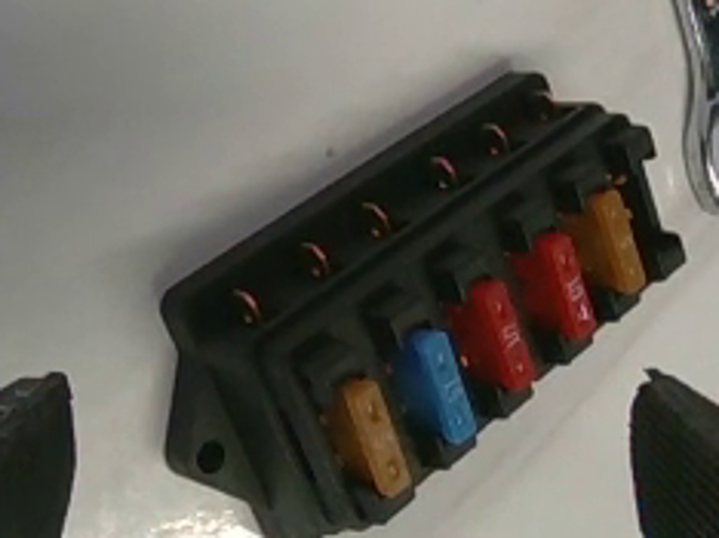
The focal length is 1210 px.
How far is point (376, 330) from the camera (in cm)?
19.1
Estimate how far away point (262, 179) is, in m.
0.212
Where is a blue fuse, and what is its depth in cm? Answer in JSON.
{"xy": [428, 364], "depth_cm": 19.0}
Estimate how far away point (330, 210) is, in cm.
21.0
